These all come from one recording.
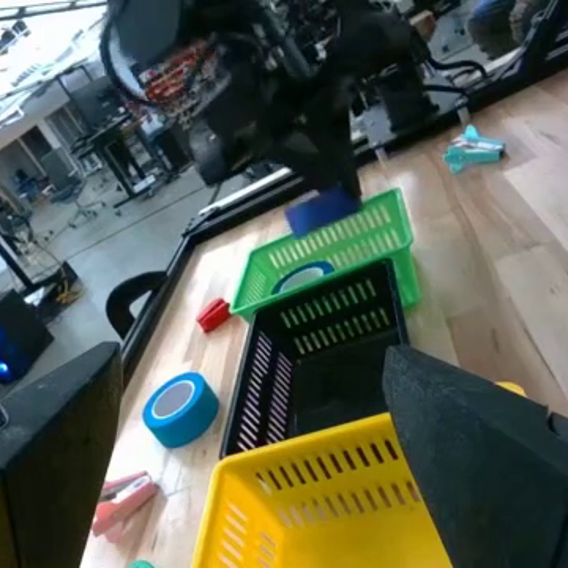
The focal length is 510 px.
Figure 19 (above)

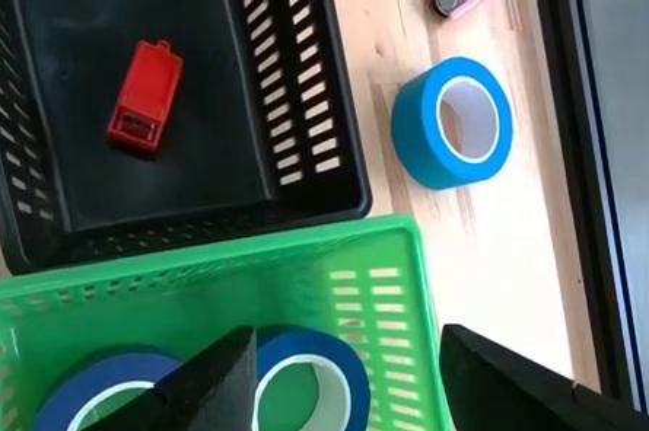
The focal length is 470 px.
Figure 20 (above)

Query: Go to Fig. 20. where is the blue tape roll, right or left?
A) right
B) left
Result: A) right
